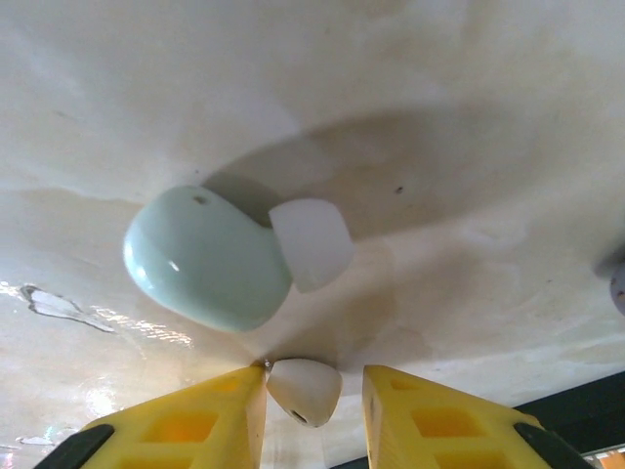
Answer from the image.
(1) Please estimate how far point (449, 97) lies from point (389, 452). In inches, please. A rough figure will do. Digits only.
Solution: 2
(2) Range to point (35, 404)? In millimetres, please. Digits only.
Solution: 90
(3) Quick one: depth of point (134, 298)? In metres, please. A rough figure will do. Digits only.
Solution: 0.06
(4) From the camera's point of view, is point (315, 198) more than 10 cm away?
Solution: no
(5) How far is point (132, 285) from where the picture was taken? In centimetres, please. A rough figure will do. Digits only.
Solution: 6
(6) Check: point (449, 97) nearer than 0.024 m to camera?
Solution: no
